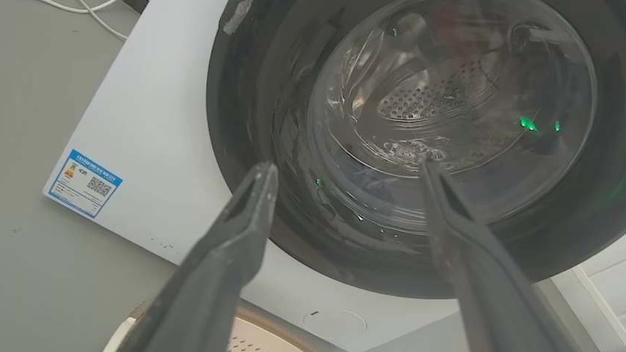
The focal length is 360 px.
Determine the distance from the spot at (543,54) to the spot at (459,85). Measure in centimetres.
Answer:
That's roughly 9.4 centimetres.
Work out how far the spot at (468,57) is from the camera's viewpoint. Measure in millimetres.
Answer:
About 377 millimetres.
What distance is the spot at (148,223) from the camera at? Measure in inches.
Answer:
About 22.6 inches.
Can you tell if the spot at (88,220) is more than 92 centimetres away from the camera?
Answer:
Nope
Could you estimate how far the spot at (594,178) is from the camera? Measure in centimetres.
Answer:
Somewhere near 37.4 centimetres.
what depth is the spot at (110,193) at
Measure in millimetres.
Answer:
The depth is 543 millimetres.
